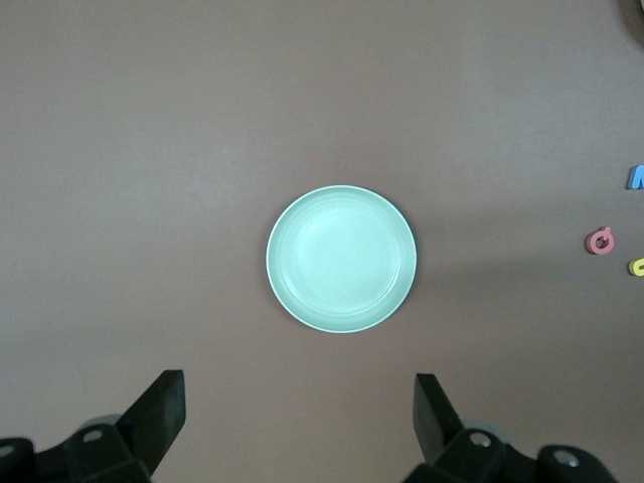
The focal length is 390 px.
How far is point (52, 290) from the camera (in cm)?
55.3
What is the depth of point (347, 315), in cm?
54.6
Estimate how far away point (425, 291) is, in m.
0.550
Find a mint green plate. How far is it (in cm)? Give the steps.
Position in the image: (340, 252)
Edges: (267, 259), (416, 259)
Span in the image = 416 - 267 = 149 px
Actual span: about 20.0 cm
Depth = focal length * actual span / span in the image = 390 * 20.0 / 149 = 52.3 cm
